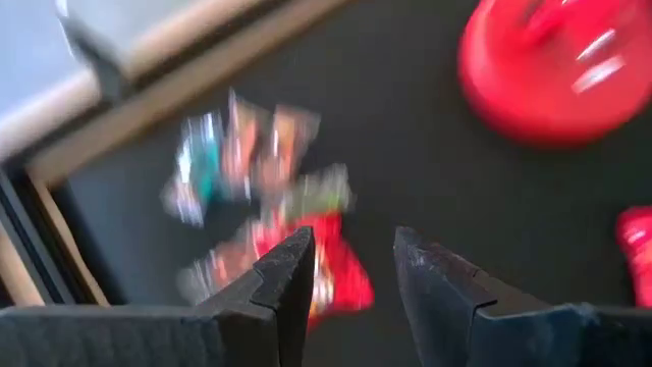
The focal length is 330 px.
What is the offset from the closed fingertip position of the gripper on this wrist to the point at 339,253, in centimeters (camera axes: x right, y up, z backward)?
(-0.1, -3.3, -14.9)

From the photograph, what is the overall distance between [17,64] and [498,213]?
1.390 ft

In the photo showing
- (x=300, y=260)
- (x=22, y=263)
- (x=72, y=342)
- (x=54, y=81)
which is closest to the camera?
(x=72, y=342)

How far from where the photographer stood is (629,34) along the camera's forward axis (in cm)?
25.4

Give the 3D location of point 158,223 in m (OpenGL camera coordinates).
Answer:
(-0.138, -0.030, -0.266)

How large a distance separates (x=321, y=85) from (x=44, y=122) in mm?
226

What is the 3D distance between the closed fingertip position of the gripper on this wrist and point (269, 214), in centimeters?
16.1

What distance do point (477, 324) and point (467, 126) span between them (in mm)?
244

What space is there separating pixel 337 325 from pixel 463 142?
0.589 feet

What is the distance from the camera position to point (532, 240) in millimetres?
263

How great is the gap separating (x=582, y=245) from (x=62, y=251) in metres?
0.42

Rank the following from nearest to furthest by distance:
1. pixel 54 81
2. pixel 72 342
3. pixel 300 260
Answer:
pixel 72 342
pixel 300 260
pixel 54 81

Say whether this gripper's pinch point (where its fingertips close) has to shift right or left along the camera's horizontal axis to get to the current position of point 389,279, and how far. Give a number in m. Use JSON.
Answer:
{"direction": "right", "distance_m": 0.038}

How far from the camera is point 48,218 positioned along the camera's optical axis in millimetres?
265

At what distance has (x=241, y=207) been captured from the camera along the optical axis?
0.27m

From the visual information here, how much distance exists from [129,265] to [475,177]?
0.945 ft

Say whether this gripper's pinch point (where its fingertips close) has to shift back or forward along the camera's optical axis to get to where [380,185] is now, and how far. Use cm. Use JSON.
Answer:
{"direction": "forward", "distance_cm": 16.0}

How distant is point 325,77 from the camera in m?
0.28

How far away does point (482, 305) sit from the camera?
0.06m

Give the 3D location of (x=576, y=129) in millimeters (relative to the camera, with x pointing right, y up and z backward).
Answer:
(188, 43, -248)

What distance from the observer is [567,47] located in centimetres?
25.2

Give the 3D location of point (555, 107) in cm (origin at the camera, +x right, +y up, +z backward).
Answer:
(17.2, 5.9, -24.6)

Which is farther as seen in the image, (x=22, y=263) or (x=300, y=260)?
(x=22, y=263)

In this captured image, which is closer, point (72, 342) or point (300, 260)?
point (72, 342)

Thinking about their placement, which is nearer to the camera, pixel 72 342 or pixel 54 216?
pixel 72 342

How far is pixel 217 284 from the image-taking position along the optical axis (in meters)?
0.25

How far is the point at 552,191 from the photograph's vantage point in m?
0.27
